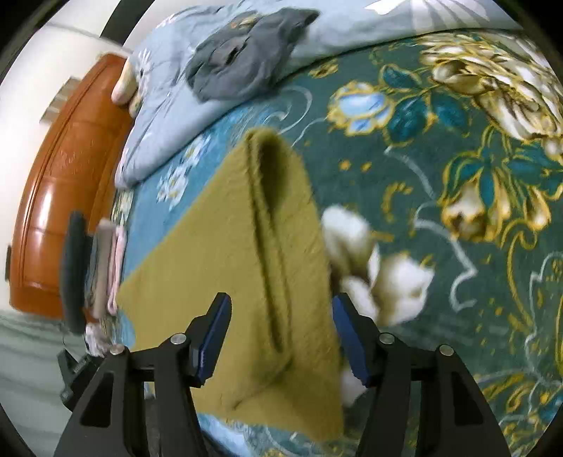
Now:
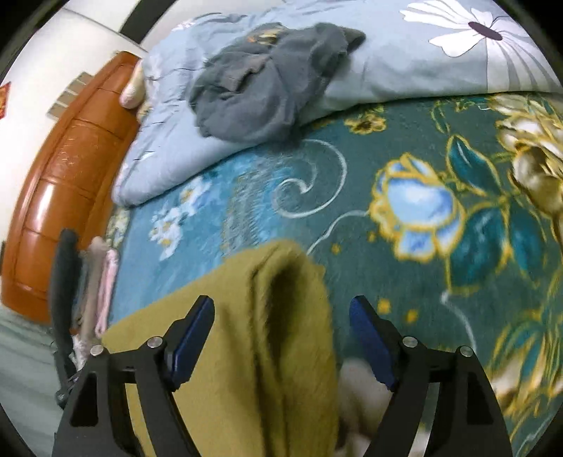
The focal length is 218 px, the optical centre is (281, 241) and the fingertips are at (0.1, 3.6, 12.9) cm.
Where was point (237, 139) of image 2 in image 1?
[230, 97]
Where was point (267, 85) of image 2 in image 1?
[249, 56]
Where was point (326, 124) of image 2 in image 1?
[295, 77]
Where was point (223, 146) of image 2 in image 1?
[219, 105]
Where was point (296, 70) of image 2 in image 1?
[270, 42]
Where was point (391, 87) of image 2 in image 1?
[338, 43]
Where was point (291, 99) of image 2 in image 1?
[268, 61]
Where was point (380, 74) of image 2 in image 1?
[330, 36]
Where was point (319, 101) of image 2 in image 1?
[288, 60]
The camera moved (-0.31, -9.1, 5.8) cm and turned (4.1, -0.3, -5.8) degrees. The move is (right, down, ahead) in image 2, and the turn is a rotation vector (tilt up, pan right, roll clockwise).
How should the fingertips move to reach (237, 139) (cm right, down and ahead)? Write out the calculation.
Match in image 1: (230, 97)
Lens distortion: too large to triangulate
Depth ≈ 24.9 cm
Right of the camera ≈ -5.5 cm
Down from the camera ≈ -12.9 cm
From the fingertips = (right, down, depth) - fingertips = (-5.5, -12.9, 24.9) - (0.1, 3.6, 12.9) = (-5.6, -16.5, 12.0) cm
Between the fingers? no
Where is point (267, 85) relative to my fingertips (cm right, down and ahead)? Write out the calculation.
Match in image 1: (249, 56)
Lens distortion: too large to triangulate
Depth ≈ 19.7 cm
Right of the camera ≈ -1.5 cm
Down from the camera ≈ -17.3 cm
From the fingertips = (right, down, depth) - fingertips = (-1.5, -17.3, 19.7) - (0.1, 3.6, 12.9) = (-1.6, -20.9, 6.8) cm
Between the fingers? no
